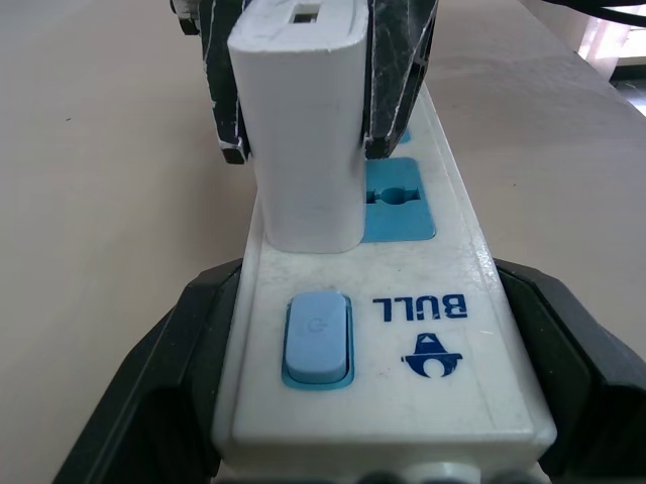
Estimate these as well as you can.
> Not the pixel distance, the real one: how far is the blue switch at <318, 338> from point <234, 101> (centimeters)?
4.7
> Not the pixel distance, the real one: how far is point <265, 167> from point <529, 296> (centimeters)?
5.7
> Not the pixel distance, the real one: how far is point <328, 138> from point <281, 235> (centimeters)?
2.8
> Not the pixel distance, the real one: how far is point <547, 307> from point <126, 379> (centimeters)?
7.3
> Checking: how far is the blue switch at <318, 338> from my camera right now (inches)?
2.9
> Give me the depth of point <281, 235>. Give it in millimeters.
89
